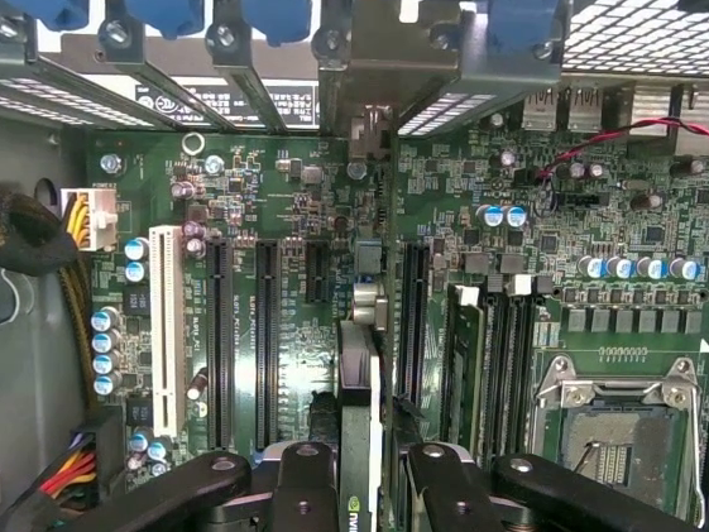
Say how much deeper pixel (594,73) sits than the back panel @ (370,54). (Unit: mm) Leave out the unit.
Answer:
72
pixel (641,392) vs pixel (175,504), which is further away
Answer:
pixel (641,392)
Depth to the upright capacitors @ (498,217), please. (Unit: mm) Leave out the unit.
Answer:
206
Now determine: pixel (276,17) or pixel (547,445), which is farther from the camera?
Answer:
pixel (547,445)
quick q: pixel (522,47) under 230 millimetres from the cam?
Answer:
yes
